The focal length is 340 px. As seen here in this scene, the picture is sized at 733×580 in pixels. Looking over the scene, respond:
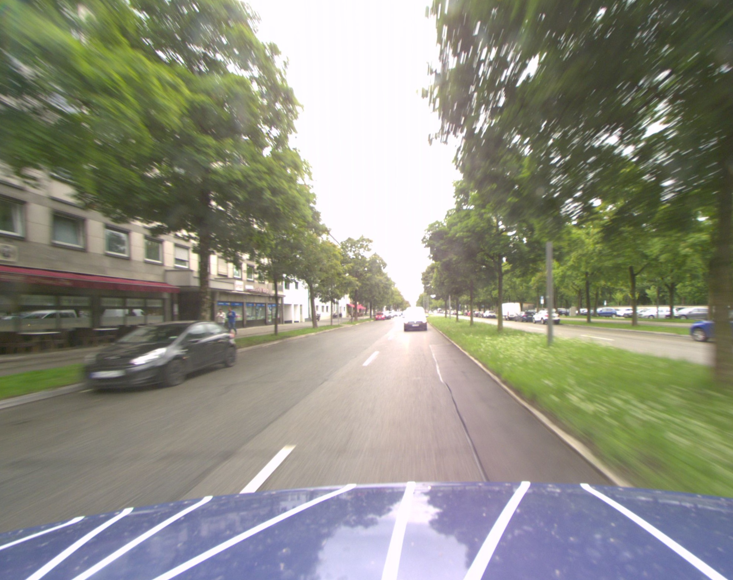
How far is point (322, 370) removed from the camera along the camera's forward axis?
9853 mm

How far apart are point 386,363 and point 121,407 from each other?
6.42 metres

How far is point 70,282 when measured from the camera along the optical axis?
14.9 m

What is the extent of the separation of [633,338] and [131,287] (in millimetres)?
25861

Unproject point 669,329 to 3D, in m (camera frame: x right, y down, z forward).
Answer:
(20.94, 2.68, 20.52)

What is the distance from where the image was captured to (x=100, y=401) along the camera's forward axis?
25.4 ft

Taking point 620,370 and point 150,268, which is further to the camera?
point 150,268

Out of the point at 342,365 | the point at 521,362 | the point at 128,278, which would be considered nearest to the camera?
the point at 521,362

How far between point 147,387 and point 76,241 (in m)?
12.6

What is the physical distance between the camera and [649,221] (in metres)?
6.36

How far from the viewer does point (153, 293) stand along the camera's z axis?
62.4 ft

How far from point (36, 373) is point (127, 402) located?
5013 millimetres

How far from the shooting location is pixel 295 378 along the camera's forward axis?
901 cm

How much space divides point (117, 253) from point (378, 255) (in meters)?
33.6

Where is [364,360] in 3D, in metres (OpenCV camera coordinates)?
(0.02, 2.41, 11.59)

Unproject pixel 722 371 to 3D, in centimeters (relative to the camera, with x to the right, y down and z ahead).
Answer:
(446, 101, 360)

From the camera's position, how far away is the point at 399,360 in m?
11.3

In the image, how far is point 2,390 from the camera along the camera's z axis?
774 centimetres

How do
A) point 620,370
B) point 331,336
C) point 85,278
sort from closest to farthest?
point 620,370
point 85,278
point 331,336

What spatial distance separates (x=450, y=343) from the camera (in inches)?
610

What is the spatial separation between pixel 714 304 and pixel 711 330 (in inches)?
13.1

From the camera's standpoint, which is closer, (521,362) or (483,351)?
(521,362)

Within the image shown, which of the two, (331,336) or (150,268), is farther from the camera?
(331,336)
